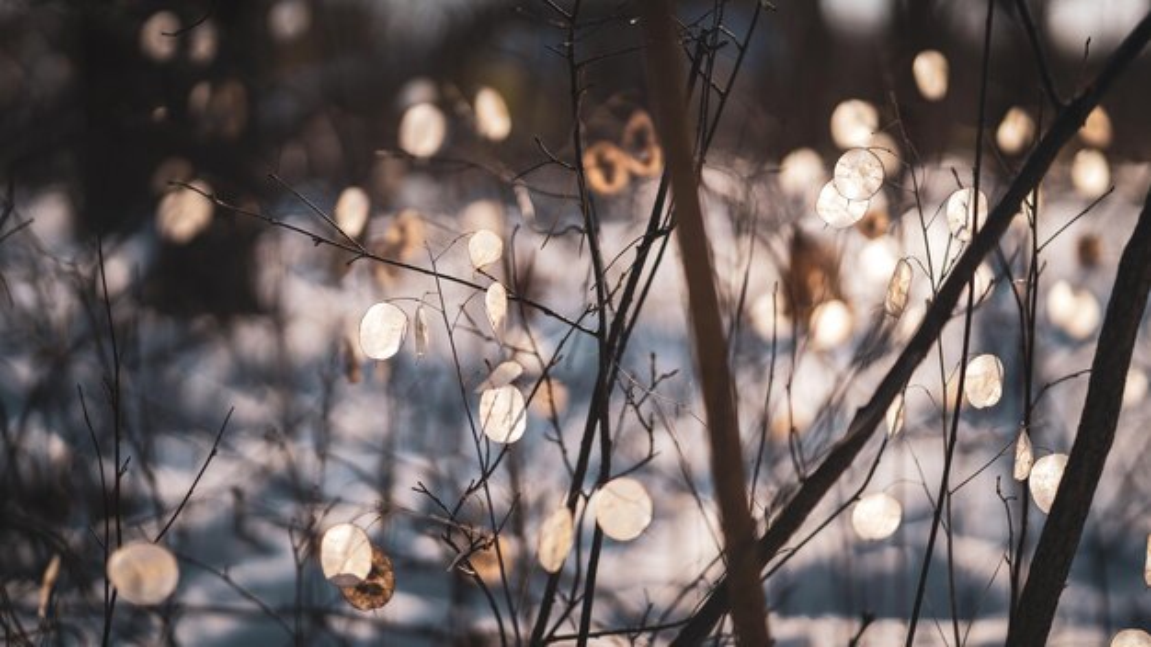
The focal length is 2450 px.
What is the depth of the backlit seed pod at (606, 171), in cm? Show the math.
Endpoints: (606, 141), (606, 195)
Real span ~ 4.2 cm
Span in pixels = 195 - 141 = 54 px
Depth = focal length * real span / span in pixels = 2450 * 4.2 / 54 = 190.6 cm
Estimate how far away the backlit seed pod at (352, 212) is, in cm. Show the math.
Endpoints: (352, 186), (352, 239)
Real span ~ 4.2 cm
Span in pixels = 239 - 186 = 53 px
Depth = focal length * real span / span in pixels = 2450 * 4.2 / 53 = 194.2 cm
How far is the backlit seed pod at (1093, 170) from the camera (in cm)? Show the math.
Endpoints: (1090, 149), (1090, 199)
Real span ~ 4.4 cm
Span in pixels = 199 - 149 = 50 px
Depth = focal length * real span / span in pixels = 2450 * 4.4 / 50 = 215.6 cm
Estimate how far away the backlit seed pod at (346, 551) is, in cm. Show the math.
Endpoints: (346, 522), (346, 587)
Real span ~ 3.7 cm
Span in pixels = 587 - 522 = 65 px
Depth = focal length * real span / span in pixels = 2450 * 3.7 / 65 = 139.5 cm
